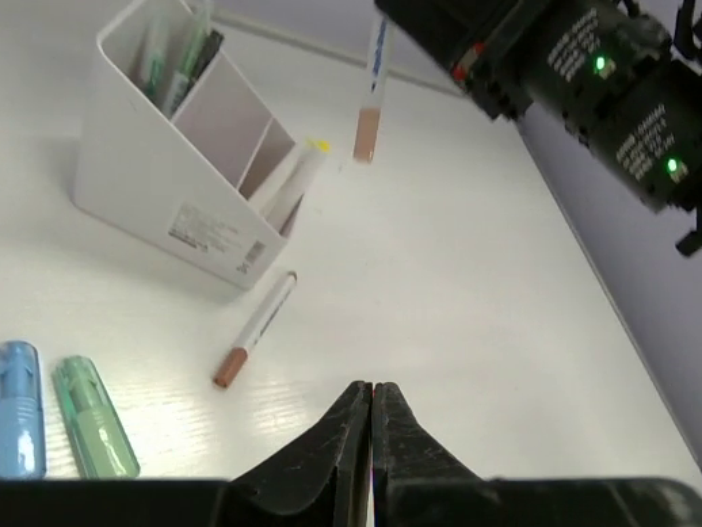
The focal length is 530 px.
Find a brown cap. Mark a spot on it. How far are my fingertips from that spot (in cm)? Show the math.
Where the fingertips would meet: at (371, 390), depth ≈ 14.9 cm
Brown cap: at (228, 371), depth ≈ 37.2 cm
Forward = object depth - fingertip depth = 37.2 - 14.9 = 22.3 cm
Right of the fingertips ≈ -11.0 cm
Down from the fingertips ≈ 1.1 cm
Straight-line distance = √(forward² + right² + down²) = √(22.3² + (-11.0)² + 1.1²) = 24.9 cm
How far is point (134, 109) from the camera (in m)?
0.30
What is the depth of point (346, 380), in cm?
43.7
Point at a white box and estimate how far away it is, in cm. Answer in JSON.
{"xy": [155, 176], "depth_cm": 34.1}
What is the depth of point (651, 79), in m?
0.24
